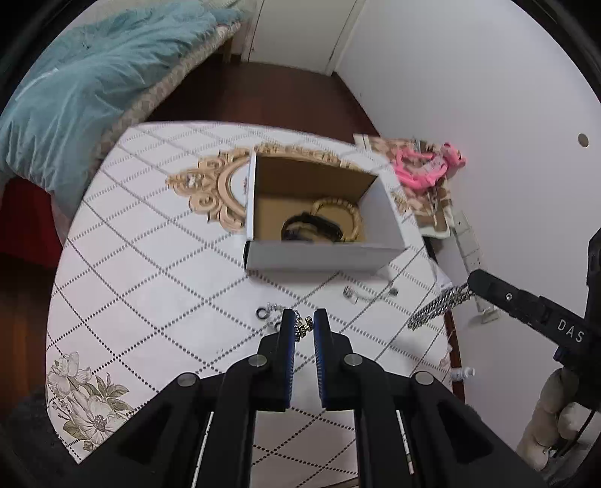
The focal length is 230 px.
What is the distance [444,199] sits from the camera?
813 mm

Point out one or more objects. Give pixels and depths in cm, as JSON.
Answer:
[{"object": "table", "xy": [150, 285], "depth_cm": 21.7}]

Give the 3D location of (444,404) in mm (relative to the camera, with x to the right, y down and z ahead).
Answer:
(45, 47, 51)

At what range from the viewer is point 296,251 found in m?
0.23

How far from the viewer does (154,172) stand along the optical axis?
28.2 centimetres

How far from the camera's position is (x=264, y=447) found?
175 mm

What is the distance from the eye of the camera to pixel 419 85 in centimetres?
86.1

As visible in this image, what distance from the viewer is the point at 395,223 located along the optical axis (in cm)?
27.3

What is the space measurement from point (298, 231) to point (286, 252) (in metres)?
0.08

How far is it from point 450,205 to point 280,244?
2.963 ft

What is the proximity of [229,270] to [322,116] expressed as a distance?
148.6cm

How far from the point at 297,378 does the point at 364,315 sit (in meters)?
0.12

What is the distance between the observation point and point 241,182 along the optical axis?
0.32 meters

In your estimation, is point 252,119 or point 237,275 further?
point 252,119

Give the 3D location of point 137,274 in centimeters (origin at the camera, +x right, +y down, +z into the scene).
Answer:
(-19.0, 2.3, 21.6)

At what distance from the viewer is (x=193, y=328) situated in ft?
0.70

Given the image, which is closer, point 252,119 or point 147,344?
point 147,344

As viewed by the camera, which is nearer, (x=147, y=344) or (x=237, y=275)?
(x=147, y=344)
